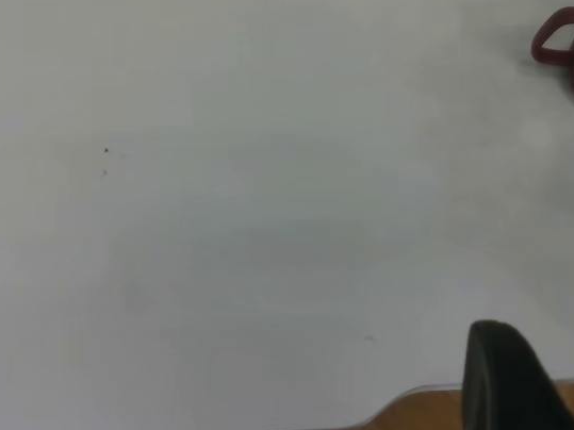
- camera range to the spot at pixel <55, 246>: 0.517 metres
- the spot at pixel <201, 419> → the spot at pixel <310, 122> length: 0.257 metres
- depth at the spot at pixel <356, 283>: 0.495 metres
